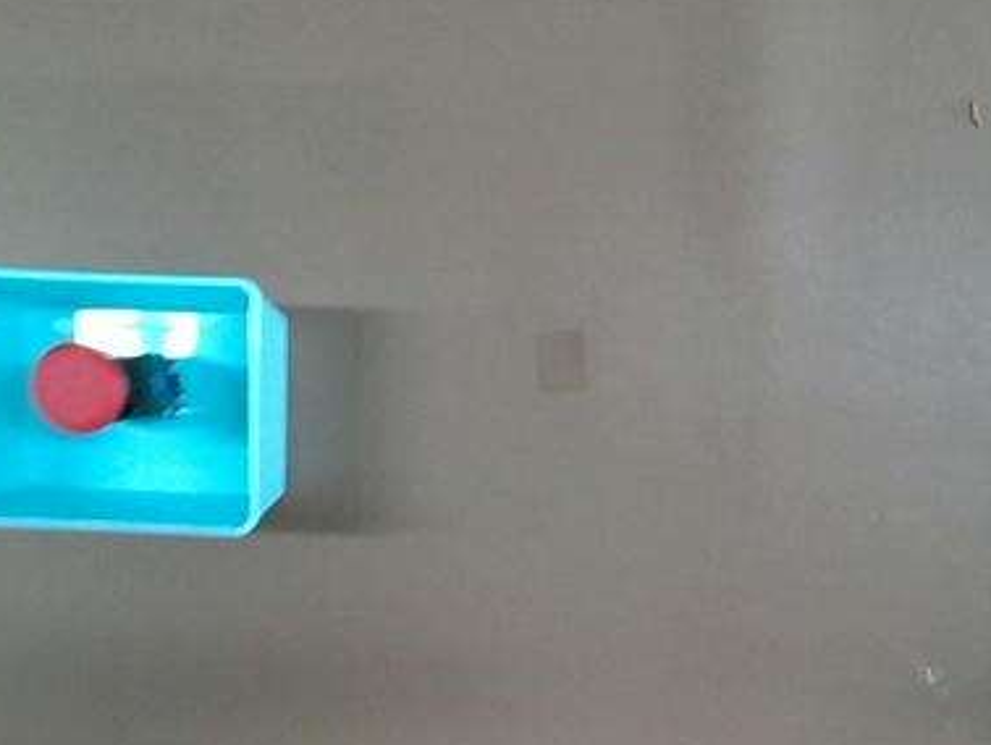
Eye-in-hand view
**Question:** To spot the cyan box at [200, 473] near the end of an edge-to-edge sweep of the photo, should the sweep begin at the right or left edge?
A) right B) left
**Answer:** A

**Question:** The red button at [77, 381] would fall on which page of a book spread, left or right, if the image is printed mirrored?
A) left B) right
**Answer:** B

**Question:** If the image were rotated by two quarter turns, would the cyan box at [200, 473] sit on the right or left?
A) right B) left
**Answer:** A

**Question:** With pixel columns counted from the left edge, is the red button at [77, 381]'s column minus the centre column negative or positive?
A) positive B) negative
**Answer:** B

